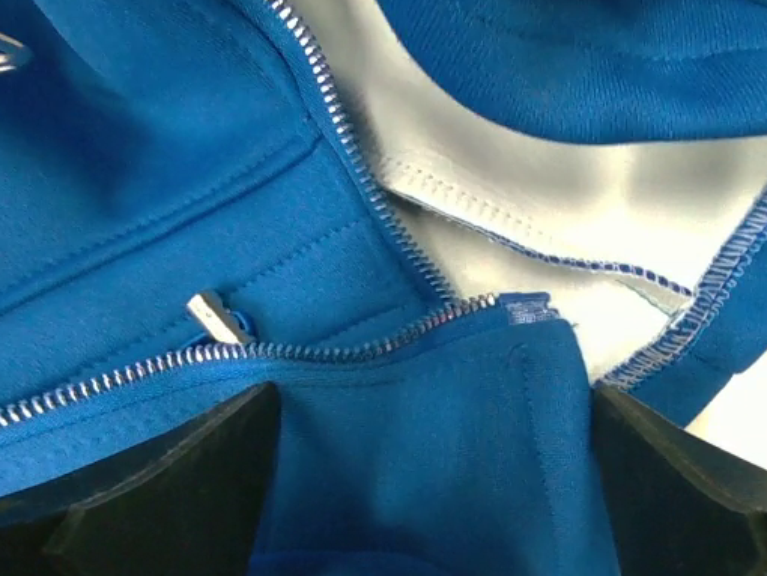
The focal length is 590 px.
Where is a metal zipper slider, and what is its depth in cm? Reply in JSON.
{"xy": [206, 309], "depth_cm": 14.2}
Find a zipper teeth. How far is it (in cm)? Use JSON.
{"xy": [66, 396], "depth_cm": 13.4}
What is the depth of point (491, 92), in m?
0.107
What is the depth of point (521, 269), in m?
0.151
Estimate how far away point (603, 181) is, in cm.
14.3
